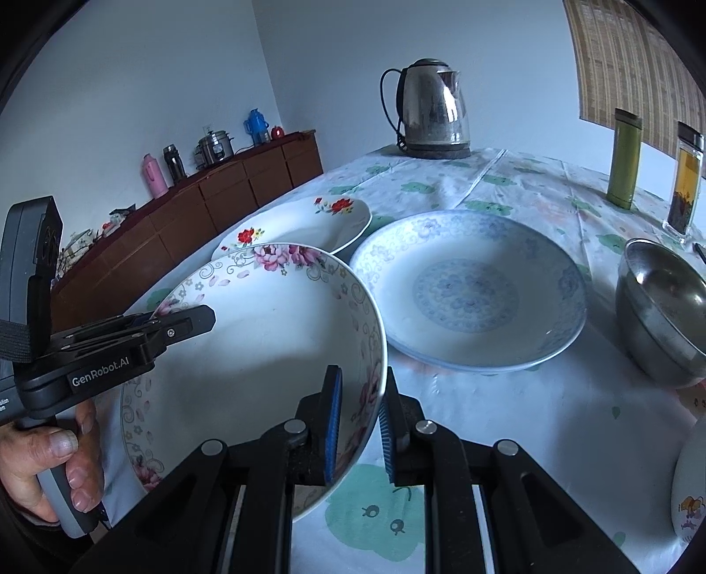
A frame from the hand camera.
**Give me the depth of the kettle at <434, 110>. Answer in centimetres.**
46.5cm.

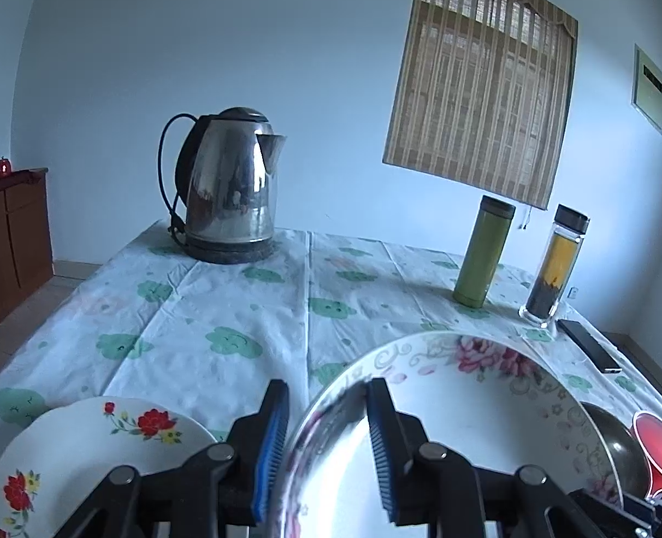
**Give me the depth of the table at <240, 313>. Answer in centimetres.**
39.0cm.

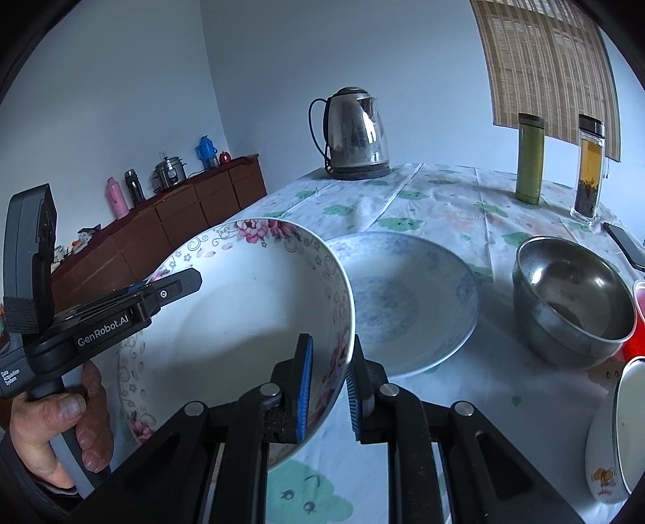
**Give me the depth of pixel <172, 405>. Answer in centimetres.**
12.3cm.

